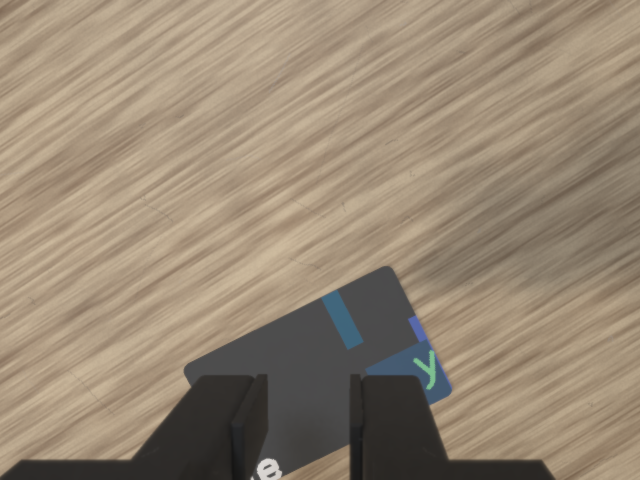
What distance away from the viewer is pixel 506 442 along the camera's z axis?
207 millimetres

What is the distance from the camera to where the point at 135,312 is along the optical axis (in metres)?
0.211

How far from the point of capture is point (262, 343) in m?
0.209

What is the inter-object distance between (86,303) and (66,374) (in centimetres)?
2.8

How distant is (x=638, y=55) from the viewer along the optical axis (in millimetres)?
193

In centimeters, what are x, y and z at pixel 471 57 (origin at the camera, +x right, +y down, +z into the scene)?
(5.3, -6.4, 19.6)

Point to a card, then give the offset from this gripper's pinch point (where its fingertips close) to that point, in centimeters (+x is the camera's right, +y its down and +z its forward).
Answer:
[323,364], offset (0.4, 0.8, 7.7)

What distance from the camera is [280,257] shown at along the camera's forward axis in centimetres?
20.6

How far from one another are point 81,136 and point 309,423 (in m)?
0.133

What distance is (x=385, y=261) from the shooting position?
20.4cm

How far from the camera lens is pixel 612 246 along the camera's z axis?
0.199m

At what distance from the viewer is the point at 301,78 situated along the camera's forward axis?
201mm

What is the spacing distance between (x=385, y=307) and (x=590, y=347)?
0.077m

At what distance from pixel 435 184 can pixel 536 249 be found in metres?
0.044

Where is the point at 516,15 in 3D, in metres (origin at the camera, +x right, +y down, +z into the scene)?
(0.069, -0.079, 0.194)
